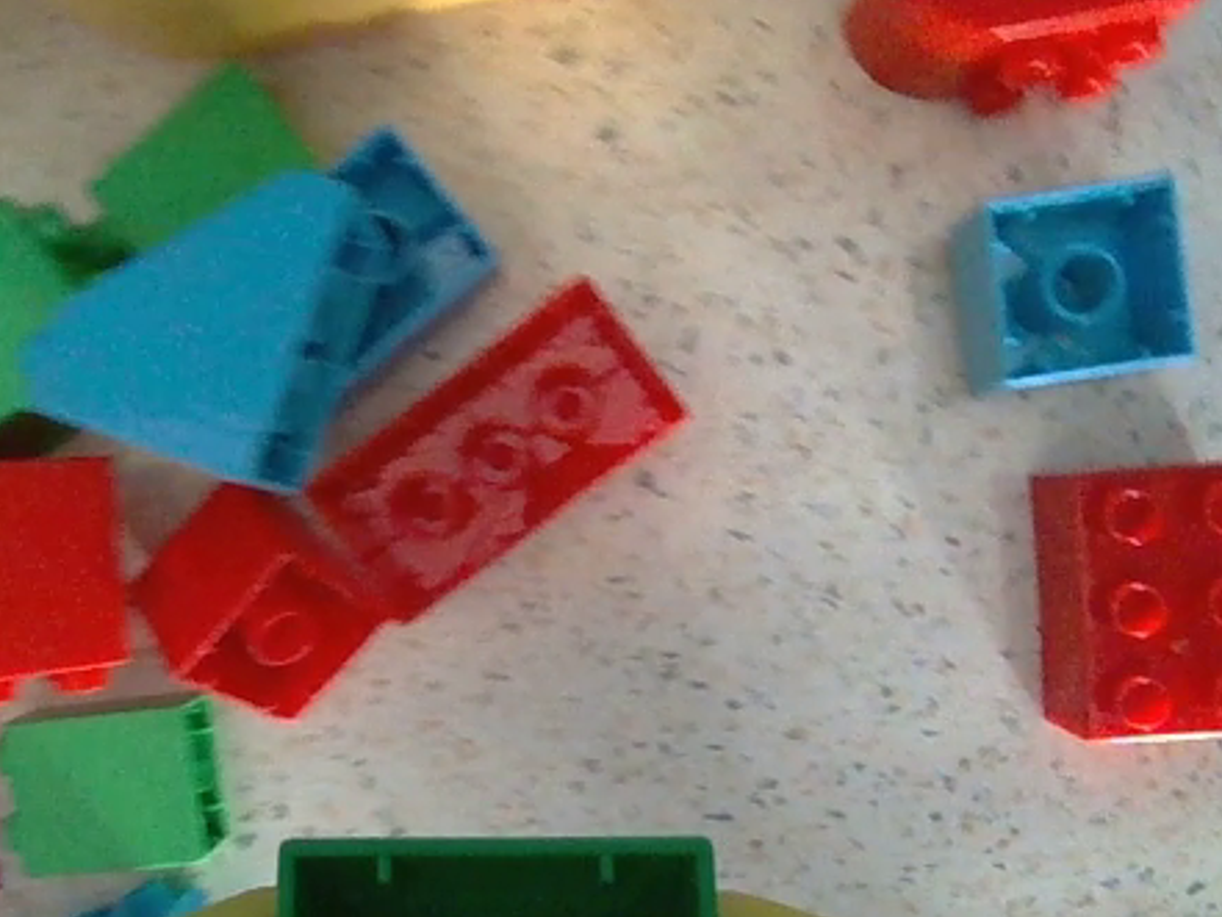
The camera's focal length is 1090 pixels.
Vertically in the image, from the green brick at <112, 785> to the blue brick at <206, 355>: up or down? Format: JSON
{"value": "up"}
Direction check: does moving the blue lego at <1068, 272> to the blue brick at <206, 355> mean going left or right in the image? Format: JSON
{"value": "left"}
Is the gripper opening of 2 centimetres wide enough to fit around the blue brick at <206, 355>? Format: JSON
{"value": false}
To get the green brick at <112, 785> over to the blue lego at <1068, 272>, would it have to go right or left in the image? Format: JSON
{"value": "right"}
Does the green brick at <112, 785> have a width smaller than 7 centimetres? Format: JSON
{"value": true}
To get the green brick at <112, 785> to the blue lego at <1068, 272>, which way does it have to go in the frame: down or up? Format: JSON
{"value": "up"}
